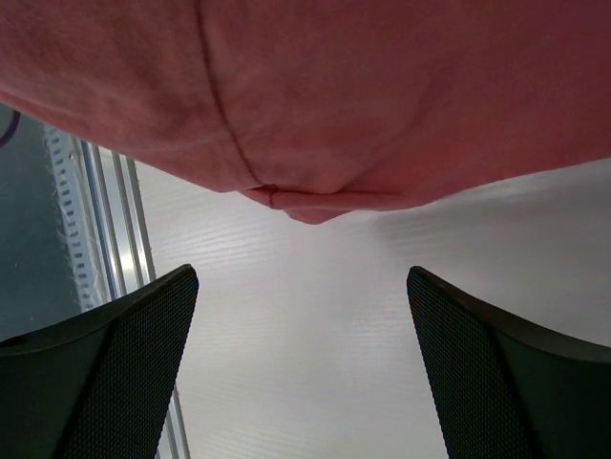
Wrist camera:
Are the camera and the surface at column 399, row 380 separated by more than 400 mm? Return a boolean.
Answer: false
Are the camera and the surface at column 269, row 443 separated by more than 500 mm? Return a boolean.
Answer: false
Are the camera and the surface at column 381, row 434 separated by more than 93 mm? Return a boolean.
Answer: true
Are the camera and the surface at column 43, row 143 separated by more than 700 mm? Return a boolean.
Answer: false
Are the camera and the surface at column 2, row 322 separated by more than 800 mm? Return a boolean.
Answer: false
